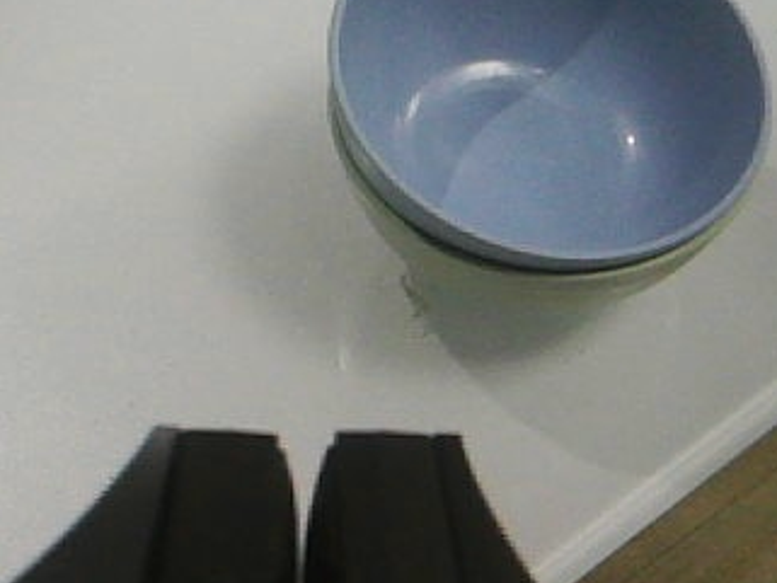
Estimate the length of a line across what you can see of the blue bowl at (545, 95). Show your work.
Real size: about 13.0 cm
Opposite edges: (332, 83), (763, 83)
Size in the image = 763 - 332 = 431 px
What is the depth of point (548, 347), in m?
0.383
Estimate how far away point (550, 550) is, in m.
0.346
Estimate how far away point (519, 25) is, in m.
0.412
